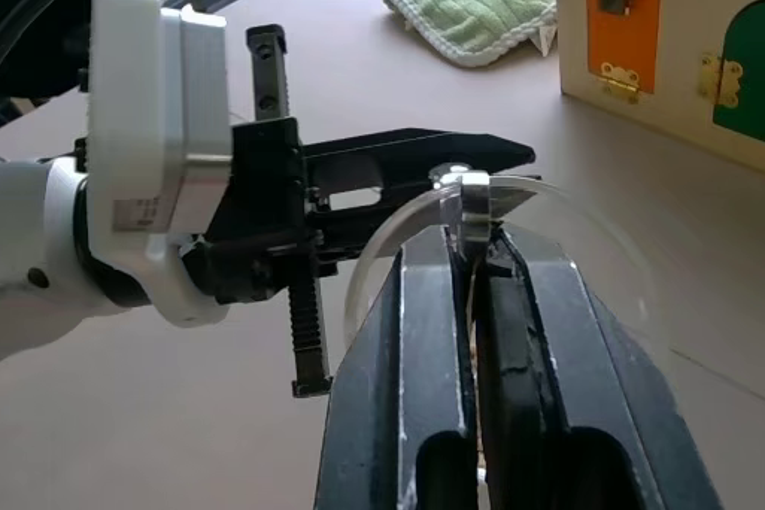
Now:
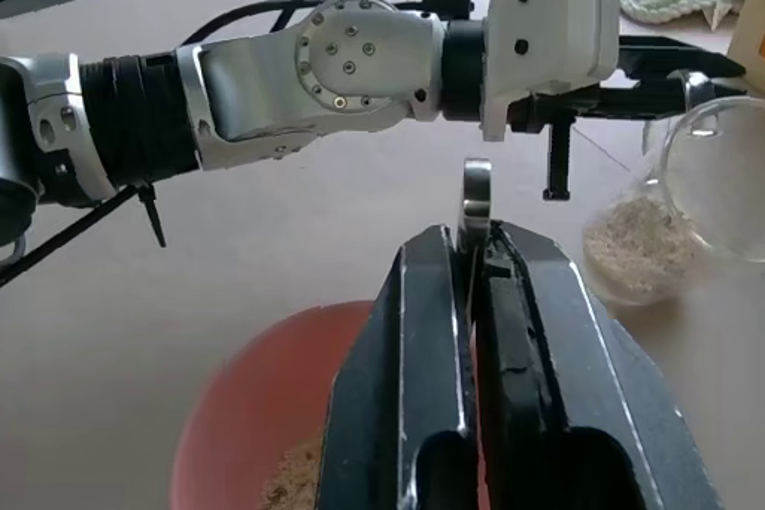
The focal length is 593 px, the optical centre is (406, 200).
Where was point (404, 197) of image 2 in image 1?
[223, 355]
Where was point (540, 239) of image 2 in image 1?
on the gripper
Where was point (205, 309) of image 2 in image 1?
out of view
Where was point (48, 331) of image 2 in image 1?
out of view
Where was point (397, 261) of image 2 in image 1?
on the gripper
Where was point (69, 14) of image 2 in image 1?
out of view
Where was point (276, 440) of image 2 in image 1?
out of view
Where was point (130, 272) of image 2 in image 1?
out of view
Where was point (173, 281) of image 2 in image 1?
out of view
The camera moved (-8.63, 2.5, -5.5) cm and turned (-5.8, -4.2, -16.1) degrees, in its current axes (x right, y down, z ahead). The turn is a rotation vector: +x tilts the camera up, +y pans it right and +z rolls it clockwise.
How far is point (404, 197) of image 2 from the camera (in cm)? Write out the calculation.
In image 1: (223, 355)
Lens distortion: small
With the camera's turn undone = (223, 355) rotated by (5.8, 4.2, 16.1) degrees = (246, 242)
Shift in x = 246 - 404 = -158 px
Pixels from centre = 246 - 406 = -160 px
Depth = (focal length × move right - pixels from centre × move ahead) / shift = (593 × (-8.63) - (-160) × (-5.5)) / (-158) = (-5117.59 - 880) / (-158) = -5997.59 / (-158) = 38.0 cm
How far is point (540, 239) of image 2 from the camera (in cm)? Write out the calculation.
In image 1: it moves with the camera, so can't triangulate
Estimated depth ≈ 8.6 cm
